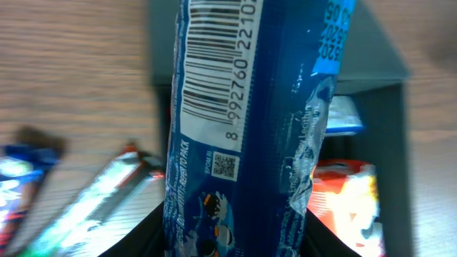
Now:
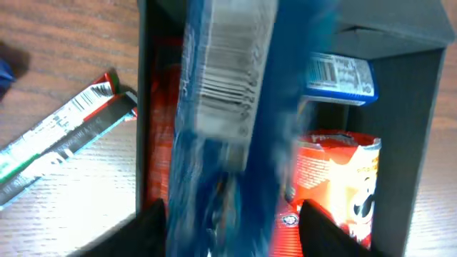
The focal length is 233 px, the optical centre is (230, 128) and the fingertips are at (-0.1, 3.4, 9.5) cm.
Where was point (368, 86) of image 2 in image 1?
[351, 119]
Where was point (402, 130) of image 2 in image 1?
[389, 153]
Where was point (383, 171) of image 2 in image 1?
[382, 191]
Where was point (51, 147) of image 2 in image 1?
[88, 215]
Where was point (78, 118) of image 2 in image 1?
[110, 186]
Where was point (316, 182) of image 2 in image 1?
[321, 212]
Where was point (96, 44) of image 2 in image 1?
[119, 122]
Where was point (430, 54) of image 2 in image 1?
[392, 90]
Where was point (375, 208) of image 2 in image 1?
[383, 229]
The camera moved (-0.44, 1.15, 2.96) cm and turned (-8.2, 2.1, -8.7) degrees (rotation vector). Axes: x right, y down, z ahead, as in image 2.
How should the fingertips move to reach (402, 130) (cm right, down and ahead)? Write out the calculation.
Same point in image 1: (389, 153)
Lens distortion: small
Without the rotation = (389, 153) rotated by (8.2, -2.1, 8.7) degrees = (372, 142)
Parallax in x = 372 - 402 = -30 px
Pixels from centre = 372 - 230 = 142 px
Depth = (focal length × move right - pixels from centre × move ahead) / parallax = (233 × (-0.44) - 142 × 2.96) / (-30) = (-102.52 - 420.32) / (-30) = -522.84 / (-30) = 17.4 cm
Right of the camera ≈ 13.1 cm
Down from the camera ≈ 0.1 cm
Offset = (right, down, depth) - fingertips = (13.1, 0.1, 17.4) - (-0.1, 3.4, 9.5) = (13.2, -3.3, 7.9) cm
Between the fingers? no
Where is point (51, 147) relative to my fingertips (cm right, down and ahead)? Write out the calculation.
Same point in image 1: (88, 215)
Lens distortion: small, but the shift is too small to rely on once the turn is undone
Depth by eye ≈ 15.1 cm
Right of the camera ≈ -11.8 cm
Down from the camera ≈ 1.2 cm
Offset = (right, down, depth) - fingertips = (-11.8, 1.2, 15.1) - (-0.1, 3.4, 9.5) = (-11.7, -2.2, 5.6) cm
Between the fingers? no
